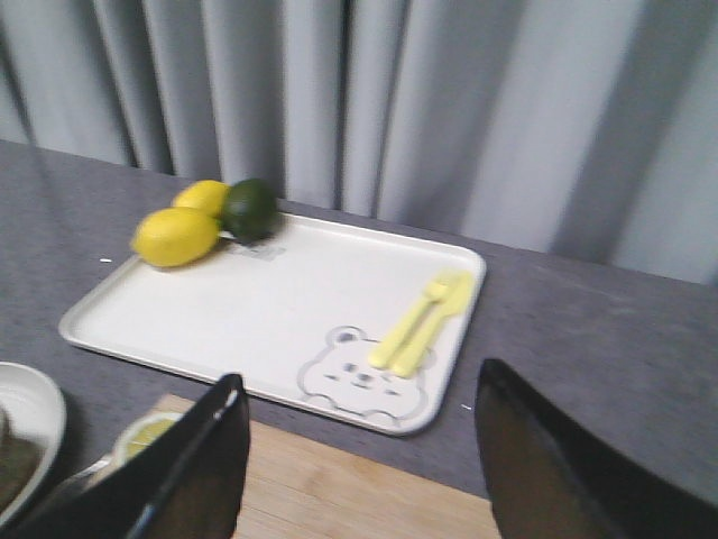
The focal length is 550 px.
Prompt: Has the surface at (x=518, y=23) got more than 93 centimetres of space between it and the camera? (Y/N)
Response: N.

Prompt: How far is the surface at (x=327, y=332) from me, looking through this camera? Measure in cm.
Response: I'd estimate 53.7 centimetres.

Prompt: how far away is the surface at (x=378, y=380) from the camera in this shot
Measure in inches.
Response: It's about 19.2 inches away.

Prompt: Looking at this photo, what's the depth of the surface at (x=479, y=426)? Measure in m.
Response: Depth: 0.111 metres.

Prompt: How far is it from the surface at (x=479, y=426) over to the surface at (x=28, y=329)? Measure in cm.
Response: ~54.2 centimetres

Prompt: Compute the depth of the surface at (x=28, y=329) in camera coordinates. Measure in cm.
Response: I'd estimate 53.3 centimetres.

